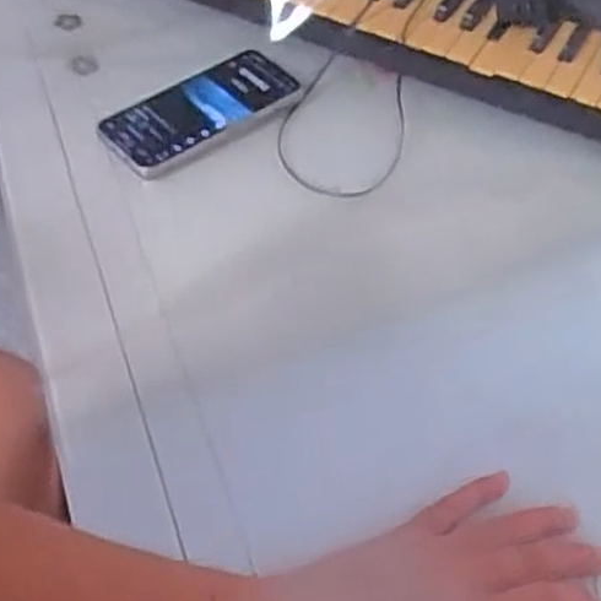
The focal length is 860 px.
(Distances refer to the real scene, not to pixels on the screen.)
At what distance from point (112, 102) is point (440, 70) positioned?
0.913 feet

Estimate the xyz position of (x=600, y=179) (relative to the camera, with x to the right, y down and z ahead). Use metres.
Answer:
(0.241, -0.097, 0.662)

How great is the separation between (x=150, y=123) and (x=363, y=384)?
0.293 m

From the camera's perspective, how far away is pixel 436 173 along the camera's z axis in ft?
2.241

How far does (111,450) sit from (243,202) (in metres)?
0.219

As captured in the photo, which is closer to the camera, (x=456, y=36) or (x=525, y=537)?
(x=525, y=537)

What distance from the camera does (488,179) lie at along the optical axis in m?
0.674

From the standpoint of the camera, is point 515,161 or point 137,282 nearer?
point 137,282

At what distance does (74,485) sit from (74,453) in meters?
0.020

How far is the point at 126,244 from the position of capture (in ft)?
2.075

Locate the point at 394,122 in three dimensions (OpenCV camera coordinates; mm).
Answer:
(79, -150, 707)

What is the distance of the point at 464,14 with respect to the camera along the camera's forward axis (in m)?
0.747

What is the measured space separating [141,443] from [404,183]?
283 millimetres

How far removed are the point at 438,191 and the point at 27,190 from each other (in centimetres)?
34.5

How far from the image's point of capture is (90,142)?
0.701 m

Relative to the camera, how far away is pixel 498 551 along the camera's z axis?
1.480ft

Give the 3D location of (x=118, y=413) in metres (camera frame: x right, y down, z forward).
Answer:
(-0.108, 0.067, 0.550)

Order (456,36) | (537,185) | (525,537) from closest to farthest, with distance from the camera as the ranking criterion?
(525,537) < (537,185) < (456,36)

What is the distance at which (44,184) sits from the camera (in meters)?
0.749

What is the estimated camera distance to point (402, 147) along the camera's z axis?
69.4 cm

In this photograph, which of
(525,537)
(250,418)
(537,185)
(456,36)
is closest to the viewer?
(525,537)

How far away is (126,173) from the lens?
2.250 ft
